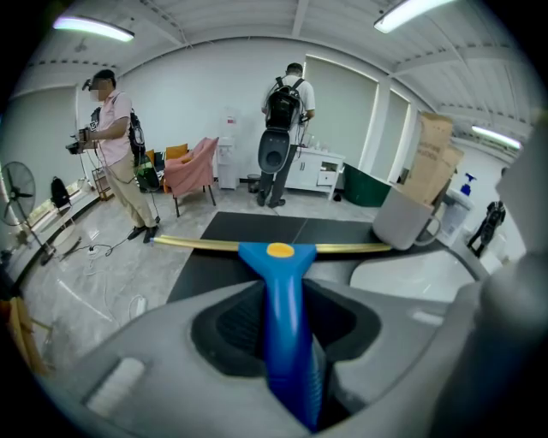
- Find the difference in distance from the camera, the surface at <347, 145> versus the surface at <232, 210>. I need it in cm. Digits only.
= 68
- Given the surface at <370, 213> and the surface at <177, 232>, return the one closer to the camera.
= surface at <177, 232>
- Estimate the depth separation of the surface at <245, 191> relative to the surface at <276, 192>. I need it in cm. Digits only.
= 47
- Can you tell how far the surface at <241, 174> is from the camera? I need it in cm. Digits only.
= 242
